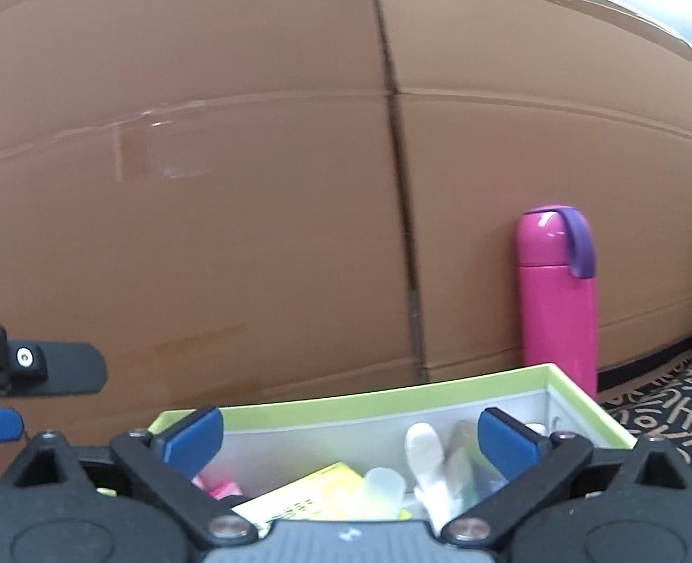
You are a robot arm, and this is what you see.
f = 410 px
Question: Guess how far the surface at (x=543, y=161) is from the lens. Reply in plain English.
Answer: The photo places the surface at (x=543, y=161) at a depth of 0.366 meters.

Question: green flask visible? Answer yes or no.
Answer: No

